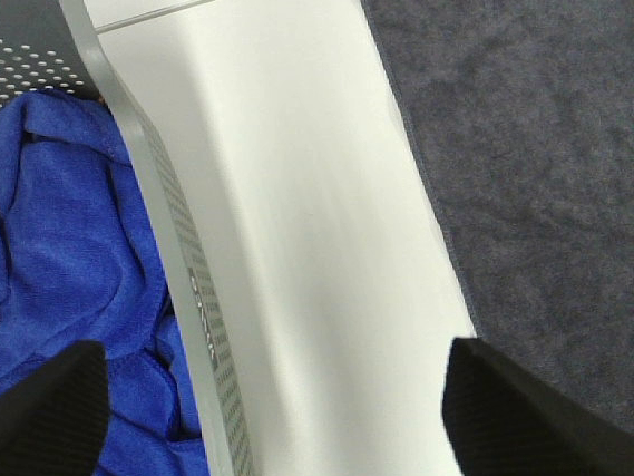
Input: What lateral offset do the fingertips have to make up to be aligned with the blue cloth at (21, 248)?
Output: Left: 0.153 meters
